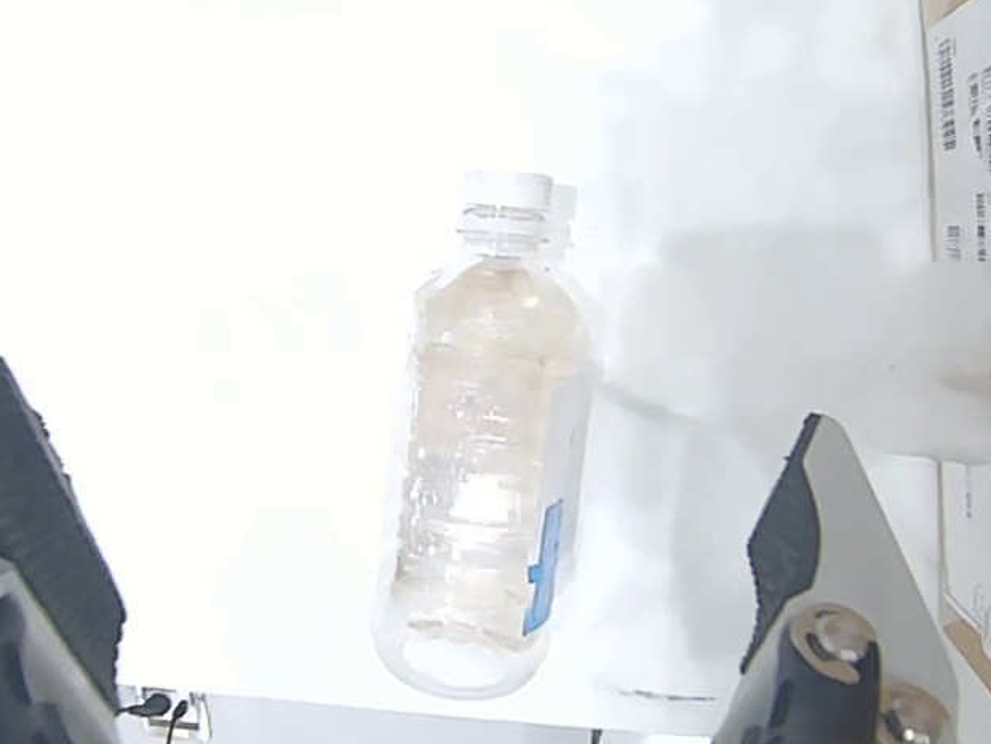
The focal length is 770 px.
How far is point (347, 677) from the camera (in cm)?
34.9
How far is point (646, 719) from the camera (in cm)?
31.7
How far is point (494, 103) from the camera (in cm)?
28.3
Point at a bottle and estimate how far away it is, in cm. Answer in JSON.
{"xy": [497, 368], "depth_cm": 26.5}
